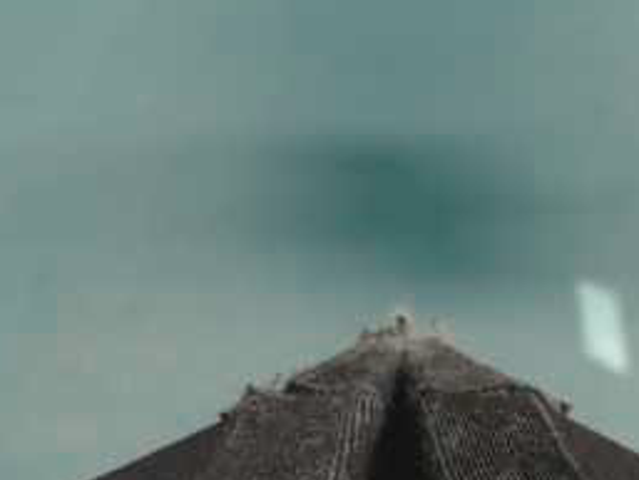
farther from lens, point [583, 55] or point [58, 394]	Point [583, 55].
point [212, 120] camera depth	64.5cm.
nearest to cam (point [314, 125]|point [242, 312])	Point [242, 312].
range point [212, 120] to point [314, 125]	4.1cm.
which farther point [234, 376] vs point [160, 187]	Point [160, 187].
